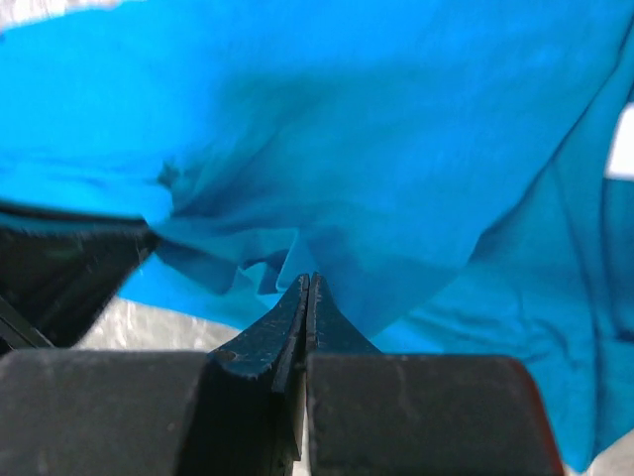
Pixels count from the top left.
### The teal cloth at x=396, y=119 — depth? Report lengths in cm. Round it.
Approximately 19 centimeters.

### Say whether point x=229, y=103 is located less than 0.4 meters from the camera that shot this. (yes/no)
Yes

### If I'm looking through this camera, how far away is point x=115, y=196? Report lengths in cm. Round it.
I'd estimate 29 centimeters.

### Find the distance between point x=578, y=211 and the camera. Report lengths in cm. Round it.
16 centimeters from the camera.

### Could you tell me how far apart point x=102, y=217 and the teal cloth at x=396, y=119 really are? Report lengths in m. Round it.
~0.16 meters

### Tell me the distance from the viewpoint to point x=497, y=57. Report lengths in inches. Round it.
I'd say 6 inches.

